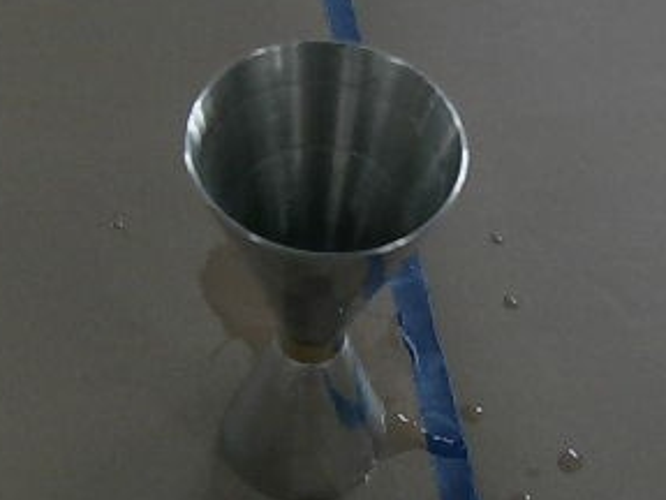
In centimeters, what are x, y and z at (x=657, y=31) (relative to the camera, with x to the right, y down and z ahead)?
(11.5, -7.8, 37.5)

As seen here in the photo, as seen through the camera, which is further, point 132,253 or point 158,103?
point 158,103

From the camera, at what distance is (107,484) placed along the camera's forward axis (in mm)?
272

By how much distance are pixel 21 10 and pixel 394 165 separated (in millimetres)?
198

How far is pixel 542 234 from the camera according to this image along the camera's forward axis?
0.32 meters

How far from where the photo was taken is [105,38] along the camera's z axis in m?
0.36

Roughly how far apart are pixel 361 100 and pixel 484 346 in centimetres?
11.5

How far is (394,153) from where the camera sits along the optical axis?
0.21 metres

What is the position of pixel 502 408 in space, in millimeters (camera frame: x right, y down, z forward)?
(46, 43, 288)

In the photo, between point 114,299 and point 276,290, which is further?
point 114,299

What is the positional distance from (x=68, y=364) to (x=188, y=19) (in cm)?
13.0

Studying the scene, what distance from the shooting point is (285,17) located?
0.37m

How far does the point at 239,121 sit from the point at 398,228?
3.7 cm

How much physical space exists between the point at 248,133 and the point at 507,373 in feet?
0.40

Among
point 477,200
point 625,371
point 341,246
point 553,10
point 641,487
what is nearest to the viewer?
point 341,246

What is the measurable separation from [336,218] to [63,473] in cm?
10.3

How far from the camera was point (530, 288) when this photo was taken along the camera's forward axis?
31.0cm

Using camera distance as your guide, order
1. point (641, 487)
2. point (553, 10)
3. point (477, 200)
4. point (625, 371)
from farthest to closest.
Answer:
point (553, 10)
point (477, 200)
point (625, 371)
point (641, 487)

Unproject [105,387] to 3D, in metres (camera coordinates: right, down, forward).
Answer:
(-0.058, 0.036, 0.287)

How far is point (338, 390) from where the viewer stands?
0.26m

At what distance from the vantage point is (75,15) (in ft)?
1.19

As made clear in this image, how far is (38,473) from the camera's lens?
0.896 ft
